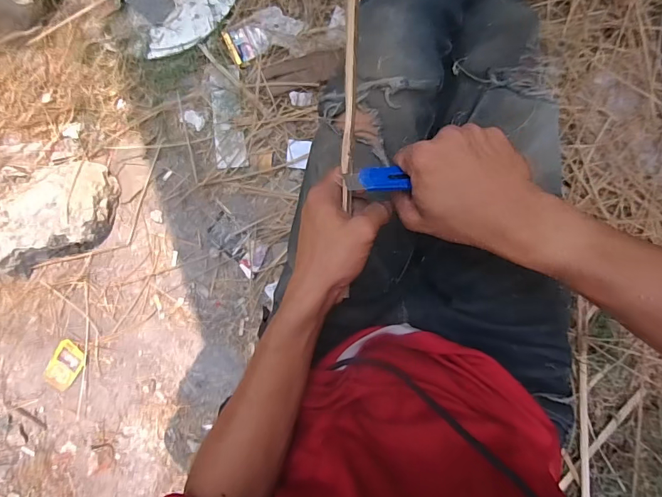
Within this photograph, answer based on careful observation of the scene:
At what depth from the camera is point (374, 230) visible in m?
0.356

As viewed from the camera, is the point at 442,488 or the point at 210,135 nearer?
the point at 442,488

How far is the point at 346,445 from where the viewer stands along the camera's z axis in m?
0.364

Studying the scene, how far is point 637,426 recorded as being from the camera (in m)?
0.722

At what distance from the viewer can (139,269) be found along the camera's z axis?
0.863 m

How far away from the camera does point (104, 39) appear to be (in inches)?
31.80

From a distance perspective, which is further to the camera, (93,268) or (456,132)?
(93,268)

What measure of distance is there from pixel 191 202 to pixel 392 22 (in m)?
0.544

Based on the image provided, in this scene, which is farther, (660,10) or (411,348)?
(660,10)

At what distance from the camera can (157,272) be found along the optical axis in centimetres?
85.9

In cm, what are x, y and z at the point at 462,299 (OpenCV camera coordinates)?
(14.2, 5.5, 46.4)

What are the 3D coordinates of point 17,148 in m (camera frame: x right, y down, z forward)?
(-0.654, -0.209, 0.851)

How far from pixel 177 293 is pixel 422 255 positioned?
0.546 meters

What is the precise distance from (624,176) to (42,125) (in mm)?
1097

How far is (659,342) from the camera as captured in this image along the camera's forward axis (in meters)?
0.317

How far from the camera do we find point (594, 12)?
68.5 centimetres

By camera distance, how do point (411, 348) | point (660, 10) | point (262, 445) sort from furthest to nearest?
point (660, 10) > point (411, 348) > point (262, 445)

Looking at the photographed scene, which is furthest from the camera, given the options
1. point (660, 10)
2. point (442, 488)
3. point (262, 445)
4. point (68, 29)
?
point (68, 29)

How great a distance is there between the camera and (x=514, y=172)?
0.328 m

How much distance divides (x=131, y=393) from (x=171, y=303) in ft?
0.689

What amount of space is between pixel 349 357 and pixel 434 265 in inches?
6.51

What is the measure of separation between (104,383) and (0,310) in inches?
10.83

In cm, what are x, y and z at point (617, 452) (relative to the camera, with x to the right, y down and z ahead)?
(48.2, 34.3, 73.1)
